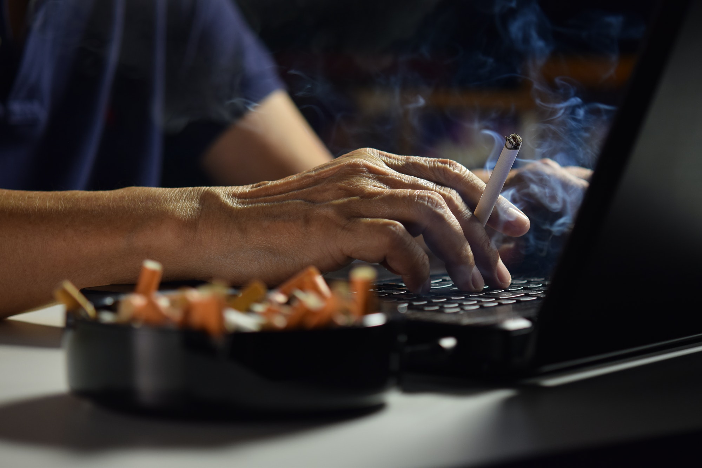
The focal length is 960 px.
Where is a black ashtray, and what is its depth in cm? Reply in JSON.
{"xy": [230, 367], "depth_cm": 38.0}
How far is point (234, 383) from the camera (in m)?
0.382
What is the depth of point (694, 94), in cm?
42.6
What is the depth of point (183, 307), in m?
0.392
